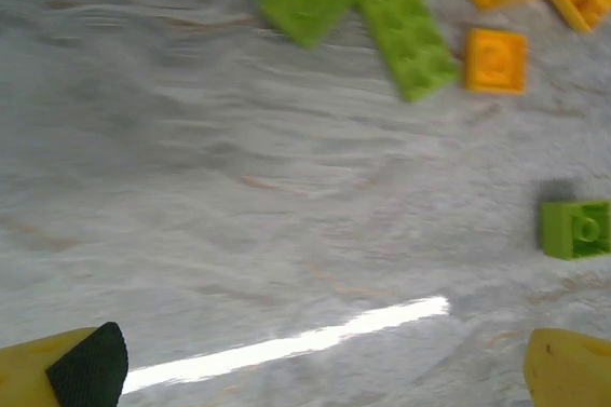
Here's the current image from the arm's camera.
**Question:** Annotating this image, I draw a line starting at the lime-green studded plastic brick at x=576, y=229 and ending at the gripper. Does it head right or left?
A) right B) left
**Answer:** B)

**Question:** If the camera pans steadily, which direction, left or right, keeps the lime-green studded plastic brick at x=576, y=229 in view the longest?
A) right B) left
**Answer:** A)

